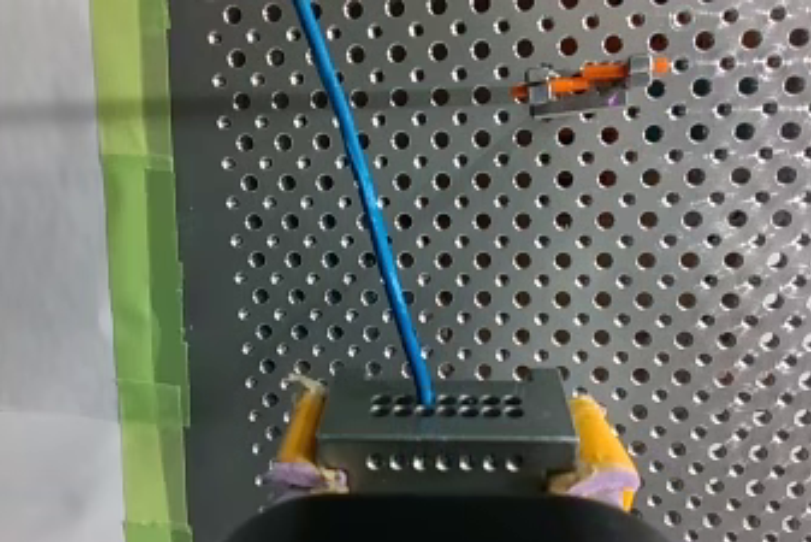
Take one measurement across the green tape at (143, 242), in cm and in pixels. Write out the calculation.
Real size ≈ 4.0 cm
Opposite edges: (112, 290), (182, 286)
Apparent size = √((182 − 112)² + (290 − 286)²) = 70 px
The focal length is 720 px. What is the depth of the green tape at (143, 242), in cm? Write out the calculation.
Distance = focal length × real size ÷ apparent size = 720 × 4.0 ÷ 70 = 41.1 cm
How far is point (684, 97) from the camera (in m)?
0.333
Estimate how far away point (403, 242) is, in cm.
37.0
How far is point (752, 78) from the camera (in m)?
0.328
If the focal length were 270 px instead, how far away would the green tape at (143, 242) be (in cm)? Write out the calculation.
Distance = focal length × real size ÷ apparent size = 270 × 4.0 ÷ 70 = 15.4 cm
